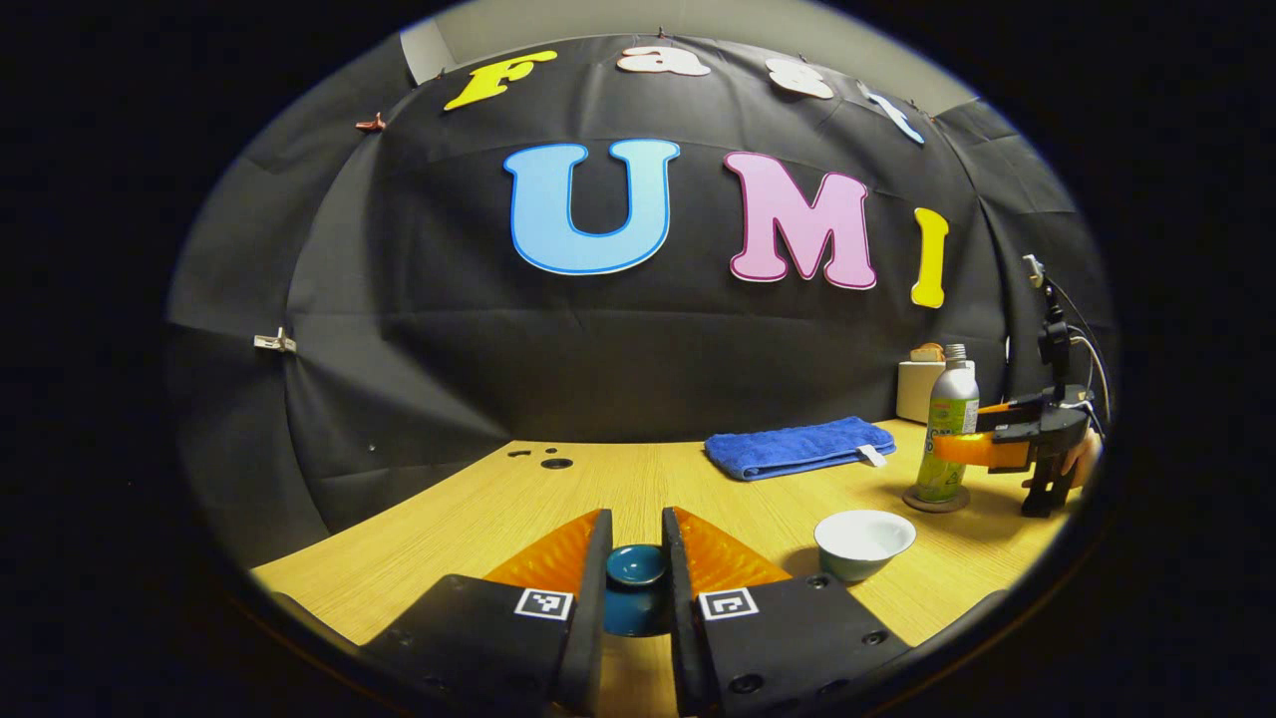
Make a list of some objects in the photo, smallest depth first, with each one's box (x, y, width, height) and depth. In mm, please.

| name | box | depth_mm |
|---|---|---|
| blue towel | [705, 417, 190, 64] | 456 |
| pink letter M | [724, 152, 151, 137] | 501 |
| blue letter U | [504, 139, 176, 135] | 504 |

